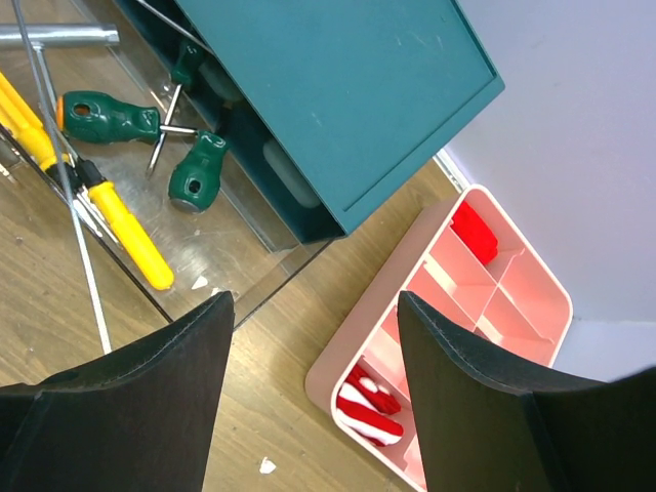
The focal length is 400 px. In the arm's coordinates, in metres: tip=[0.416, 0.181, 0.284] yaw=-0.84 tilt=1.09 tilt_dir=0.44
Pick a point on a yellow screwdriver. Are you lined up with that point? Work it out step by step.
Yellow screwdriver: pixel (18, 118)
Where the gripper would land if it went straight down: (191, 305)
Gap right in the picture ≈ -0.126 m
Gap up in the picture ≈ 0.116 m
Picture right, in the arm's axes = (cos(yaw), sin(yaw)) = (cos(-0.84), sin(-0.84)) = (0.667, -0.745)
Picture up, in the arm's axes = (-sin(yaw), cos(yaw)) = (0.745, 0.667)
Move = gap right · picture right + gap up · picture up = -0.126 · (0.667, -0.745) + 0.116 · (0.745, 0.667) = (0.002, 0.171) m
New position = tip + move = (0.416, 0.181) + (0.002, 0.171) = (0.418, 0.352) m
Length of the move = √(0.002² + 0.171²) = 0.171 m
Lined up (within 0.02 m)? 0.171 ≥ 0.02, so no
